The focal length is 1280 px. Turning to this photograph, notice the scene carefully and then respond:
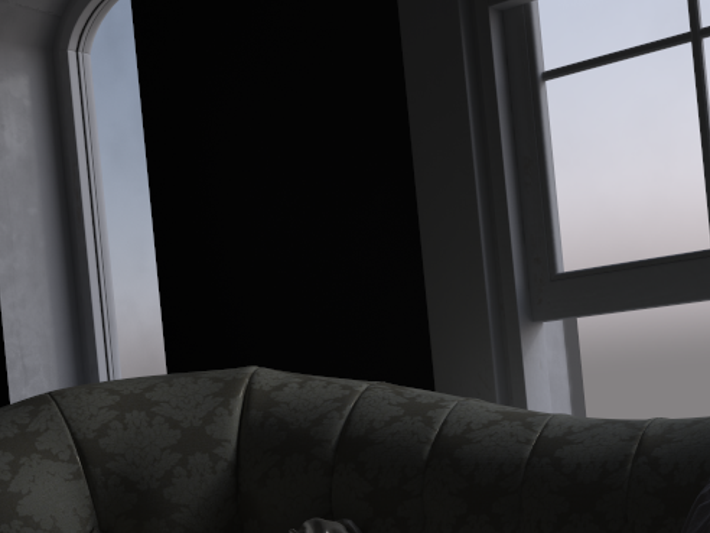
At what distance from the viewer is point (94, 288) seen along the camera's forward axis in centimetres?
463

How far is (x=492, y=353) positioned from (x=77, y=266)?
221cm

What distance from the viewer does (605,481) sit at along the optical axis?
2.10 meters

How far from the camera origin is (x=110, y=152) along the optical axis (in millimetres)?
4610

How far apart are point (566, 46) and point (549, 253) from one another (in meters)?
0.46

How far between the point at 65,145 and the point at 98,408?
91.9 inches

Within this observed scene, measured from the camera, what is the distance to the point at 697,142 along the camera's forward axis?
2.68 m

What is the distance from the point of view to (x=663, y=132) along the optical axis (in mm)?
2731

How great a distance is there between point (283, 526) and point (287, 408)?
24cm

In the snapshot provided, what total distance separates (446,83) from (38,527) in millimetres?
1351

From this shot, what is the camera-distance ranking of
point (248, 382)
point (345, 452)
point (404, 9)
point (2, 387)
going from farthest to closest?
point (2, 387), point (404, 9), point (248, 382), point (345, 452)

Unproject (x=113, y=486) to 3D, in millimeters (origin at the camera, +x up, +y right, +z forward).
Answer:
(-421, -461, 2469)

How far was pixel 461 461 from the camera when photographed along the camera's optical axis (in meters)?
2.30

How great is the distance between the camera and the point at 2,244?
4.50 metres

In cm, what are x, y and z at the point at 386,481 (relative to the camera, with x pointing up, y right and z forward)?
(-40, 6, 236)

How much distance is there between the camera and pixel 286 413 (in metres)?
2.54

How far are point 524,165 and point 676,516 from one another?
1157 millimetres

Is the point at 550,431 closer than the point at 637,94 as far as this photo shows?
Yes

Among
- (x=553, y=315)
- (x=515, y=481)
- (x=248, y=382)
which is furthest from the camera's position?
(x=553, y=315)

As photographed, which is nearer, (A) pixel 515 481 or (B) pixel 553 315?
(A) pixel 515 481

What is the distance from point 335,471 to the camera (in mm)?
2435

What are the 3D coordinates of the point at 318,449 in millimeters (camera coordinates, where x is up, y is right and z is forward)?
(-353, -71, 2464)

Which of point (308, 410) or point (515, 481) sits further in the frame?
point (308, 410)
